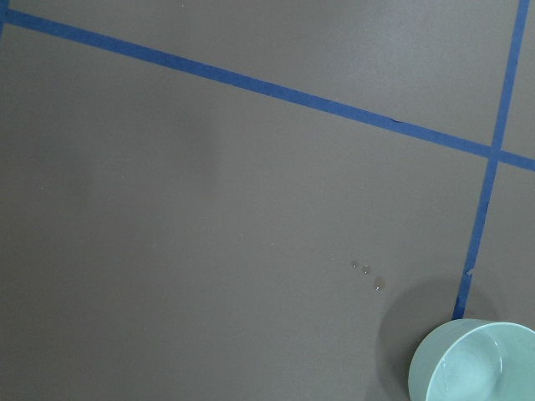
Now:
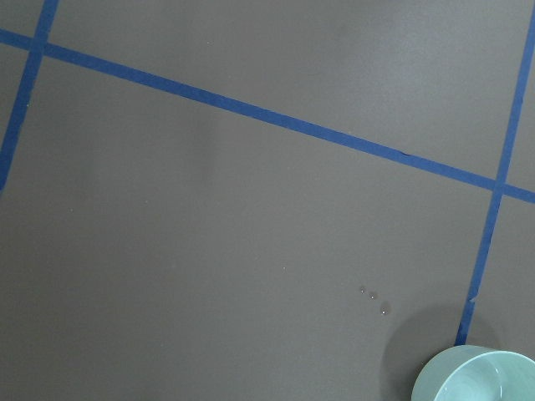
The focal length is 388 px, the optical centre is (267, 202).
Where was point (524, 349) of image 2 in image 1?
[524, 321]
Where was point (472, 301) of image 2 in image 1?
[469, 273]
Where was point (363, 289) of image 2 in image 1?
[355, 264]
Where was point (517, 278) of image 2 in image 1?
[515, 248]
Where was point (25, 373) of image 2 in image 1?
[0, 362]
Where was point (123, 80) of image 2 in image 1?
[92, 48]
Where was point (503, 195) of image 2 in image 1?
[499, 163]
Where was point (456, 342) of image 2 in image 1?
[453, 316]
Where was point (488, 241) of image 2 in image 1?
[484, 211]
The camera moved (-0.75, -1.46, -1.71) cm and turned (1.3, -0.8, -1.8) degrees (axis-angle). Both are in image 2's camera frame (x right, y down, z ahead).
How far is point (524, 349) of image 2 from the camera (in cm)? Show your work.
In image 1: (524, 321)
Lens distortion: small
With the camera's turn undone = (524, 321) rotated by (-1.3, 0.8, 1.8) degrees = (530, 340)
Parallax in y = 340 - 349 = -9 px, too small to triangulate
Estimated depth ~ 35.4 cm
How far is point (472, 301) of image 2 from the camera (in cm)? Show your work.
In image 1: (469, 273)
Lens distortion: small
With the camera's turn undone = (469, 273) rotated by (-1.3, 0.8, 1.8) degrees = (474, 289)
Parallax in y = 289 - 301 = -12 px
Pixels from centre = 289 - 202 = 87 px
Depth = (focal length * move down - pixels from centre * move ahead) / parallax = (388 * (-1.46) - 87 * (-1.71)) / (-12) = (-566.48 - (-148.77)) / (-12) = -417.71 / (-12) = 34.8 cm
